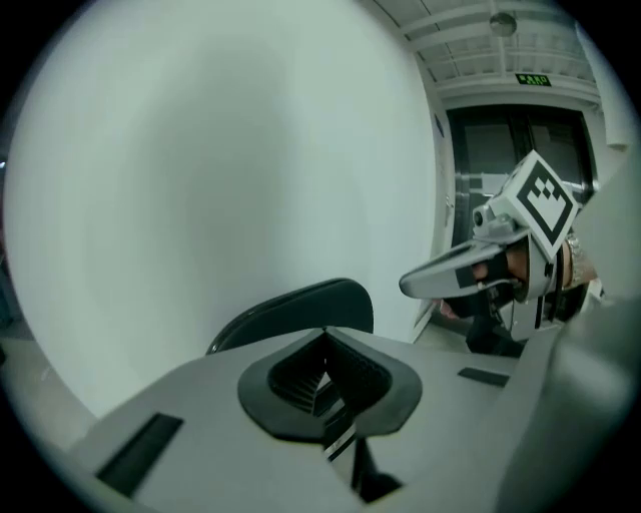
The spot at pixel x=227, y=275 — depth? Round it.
~8in
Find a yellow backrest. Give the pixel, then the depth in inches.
not in this picture
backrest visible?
yes
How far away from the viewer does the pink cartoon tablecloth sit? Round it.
not visible
